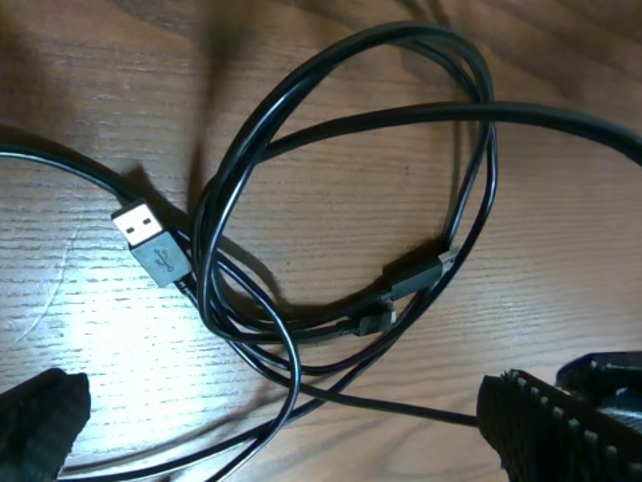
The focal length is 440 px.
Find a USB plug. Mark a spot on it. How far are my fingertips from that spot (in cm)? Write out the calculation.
Where the fingertips would meet: pixel (282, 395), depth ≈ 9.5 cm
USB plug: pixel (154, 248), depth ≈ 14.8 cm
Ahead = object depth - fingertip depth = 14.8 - 9.5 = 5.3 cm
Right of the fingertips ≈ -4.4 cm
Down from the fingertips ≈ -3.1 cm
Straight-line distance = sqrt(ahead^2 + right^2 + down^2) = sqrt(5.3^2 + (-4.4)^2 + (-3.1)^2) = 7.6 cm
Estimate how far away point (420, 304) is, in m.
0.219
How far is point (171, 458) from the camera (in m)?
0.202
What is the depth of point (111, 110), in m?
0.137
